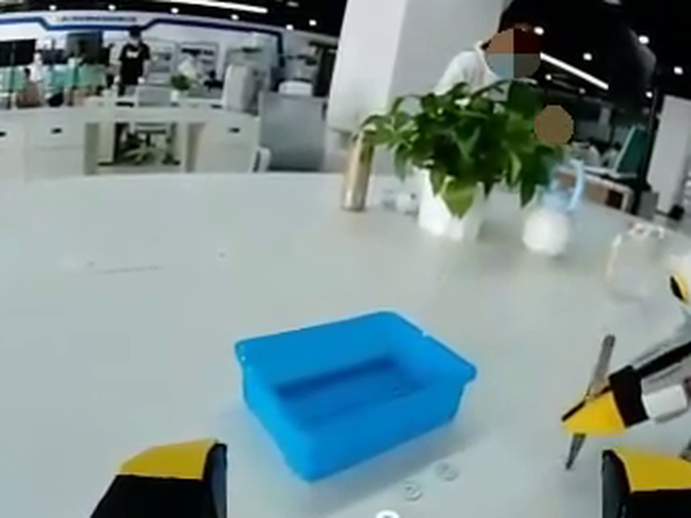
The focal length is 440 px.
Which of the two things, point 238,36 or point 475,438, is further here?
point 238,36

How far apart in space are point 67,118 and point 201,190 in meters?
1.882

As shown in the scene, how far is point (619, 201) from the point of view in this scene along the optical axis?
2.142 meters

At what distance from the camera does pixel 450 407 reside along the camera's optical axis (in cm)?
35.1

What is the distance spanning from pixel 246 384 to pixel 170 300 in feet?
0.701

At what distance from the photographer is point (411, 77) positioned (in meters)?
3.017

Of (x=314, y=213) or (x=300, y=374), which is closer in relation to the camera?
(x=300, y=374)

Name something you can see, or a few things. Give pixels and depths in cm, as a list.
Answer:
- container (353, 393): 38.7 cm

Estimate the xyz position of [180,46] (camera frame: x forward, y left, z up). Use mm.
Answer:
(4861, 2237, 2661)

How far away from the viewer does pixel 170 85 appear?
4590 mm

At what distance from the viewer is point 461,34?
2992 mm

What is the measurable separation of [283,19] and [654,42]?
448.1 centimetres

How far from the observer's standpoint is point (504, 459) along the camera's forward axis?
31.6cm

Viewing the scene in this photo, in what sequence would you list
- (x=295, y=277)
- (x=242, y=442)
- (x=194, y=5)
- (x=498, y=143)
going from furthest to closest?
(x=194, y=5)
(x=498, y=143)
(x=295, y=277)
(x=242, y=442)

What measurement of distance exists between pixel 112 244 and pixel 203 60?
524.7 centimetres

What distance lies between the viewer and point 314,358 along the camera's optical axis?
393 millimetres

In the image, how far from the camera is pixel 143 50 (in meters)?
4.625

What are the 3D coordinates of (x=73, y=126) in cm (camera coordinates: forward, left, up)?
(213.6, 165.5, 73.9)
